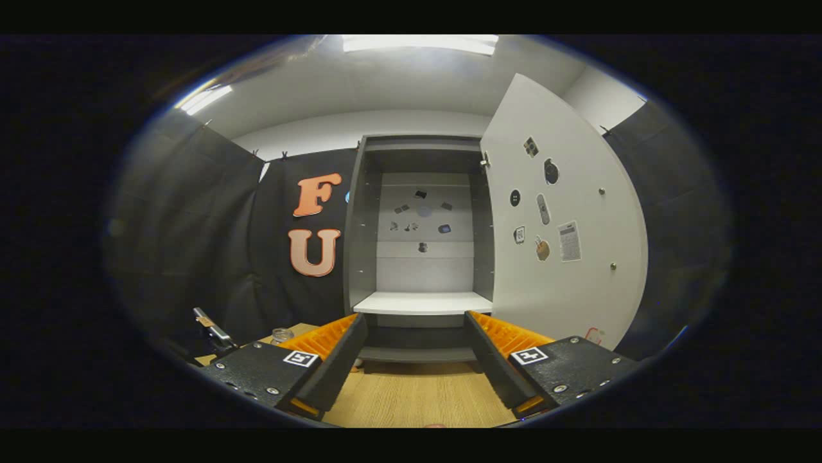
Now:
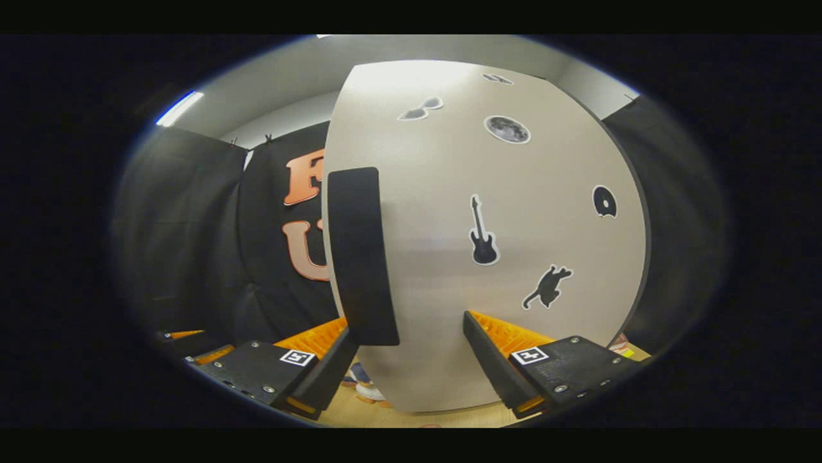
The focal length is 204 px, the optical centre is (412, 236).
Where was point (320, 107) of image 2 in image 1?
[331, 129]
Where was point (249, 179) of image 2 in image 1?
[264, 189]
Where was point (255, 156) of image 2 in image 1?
[271, 169]
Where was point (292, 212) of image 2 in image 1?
[299, 222]
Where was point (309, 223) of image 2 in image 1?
[311, 232]
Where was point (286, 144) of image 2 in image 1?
[298, 163]
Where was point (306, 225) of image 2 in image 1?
[308, 233]
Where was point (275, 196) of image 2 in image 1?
[285, 207]
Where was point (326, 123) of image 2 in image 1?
[335, 151]
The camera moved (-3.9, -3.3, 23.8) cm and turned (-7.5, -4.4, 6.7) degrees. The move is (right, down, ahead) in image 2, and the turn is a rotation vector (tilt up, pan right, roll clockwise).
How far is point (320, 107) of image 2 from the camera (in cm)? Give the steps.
In image 1: (331, 129)
Lens distortion: too large to triangulate
Depth by eye ≈ 119.7 cm
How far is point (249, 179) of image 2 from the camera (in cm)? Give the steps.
In image 1: (264, 189)
Lens distortion: too large to triangulate
Depth by eye ≈ 74.6 cm
